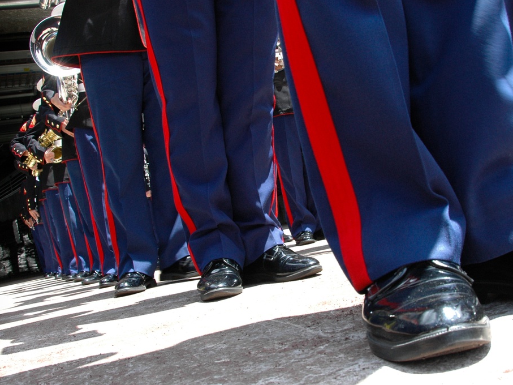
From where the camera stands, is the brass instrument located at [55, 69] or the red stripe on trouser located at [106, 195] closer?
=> The red stripe on trouser is in front.
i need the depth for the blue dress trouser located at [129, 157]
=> About 3018 mm from the camera.
